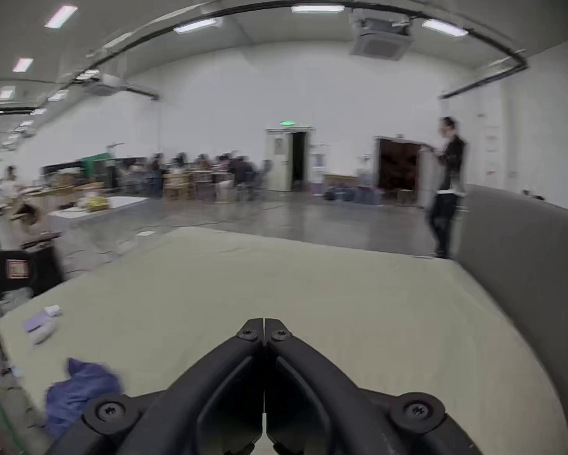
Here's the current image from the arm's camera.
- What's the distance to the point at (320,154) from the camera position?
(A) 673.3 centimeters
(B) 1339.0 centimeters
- A
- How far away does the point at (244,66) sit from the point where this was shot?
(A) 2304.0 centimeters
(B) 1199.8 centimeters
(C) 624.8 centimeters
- C
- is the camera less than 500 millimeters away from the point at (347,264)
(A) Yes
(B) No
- B
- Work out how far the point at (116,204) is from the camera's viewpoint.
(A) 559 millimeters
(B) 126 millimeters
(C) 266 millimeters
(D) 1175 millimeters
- D
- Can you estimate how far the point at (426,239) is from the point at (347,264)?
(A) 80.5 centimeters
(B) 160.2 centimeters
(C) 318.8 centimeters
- C
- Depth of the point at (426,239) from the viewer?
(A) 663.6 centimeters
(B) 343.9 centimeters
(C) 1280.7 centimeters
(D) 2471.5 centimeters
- B
